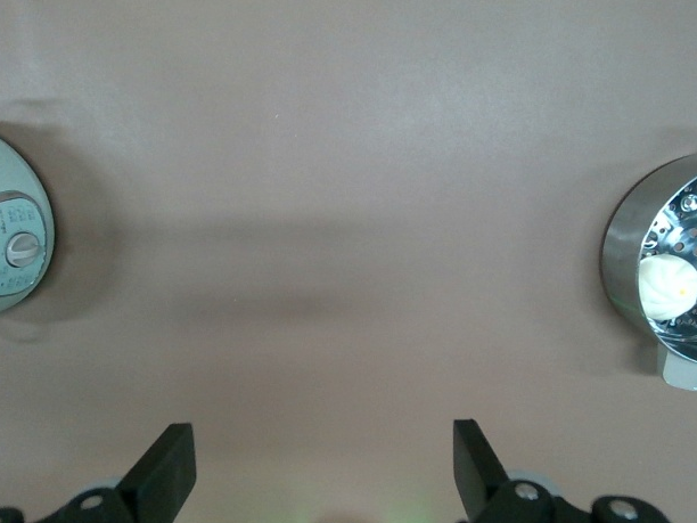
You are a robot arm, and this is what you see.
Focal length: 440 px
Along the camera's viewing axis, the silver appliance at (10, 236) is 481mm out.
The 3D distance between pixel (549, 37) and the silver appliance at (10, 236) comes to 634mm.
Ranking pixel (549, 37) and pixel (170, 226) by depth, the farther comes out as pixel (170, 226).
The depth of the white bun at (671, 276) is 498mm.
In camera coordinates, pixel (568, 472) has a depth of 606mm.
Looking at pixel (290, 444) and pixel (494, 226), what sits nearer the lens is pixel (494, 226).
